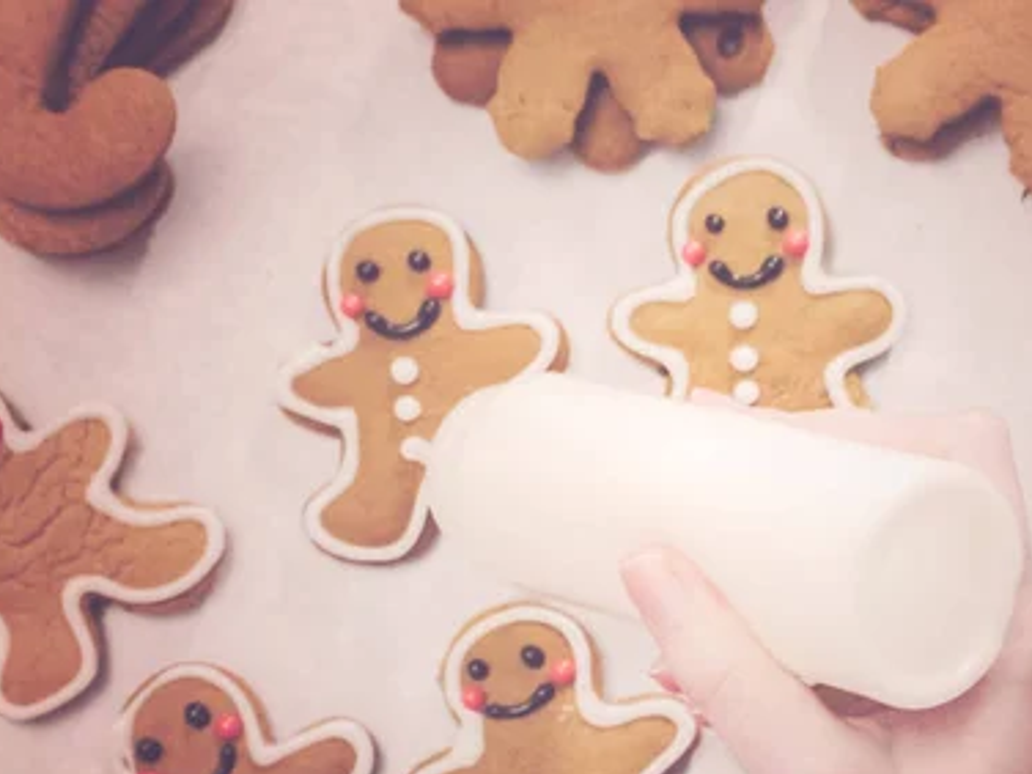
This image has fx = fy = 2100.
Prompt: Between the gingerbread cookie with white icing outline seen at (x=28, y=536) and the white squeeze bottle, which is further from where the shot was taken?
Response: The gingerbread cookie with white icing outline

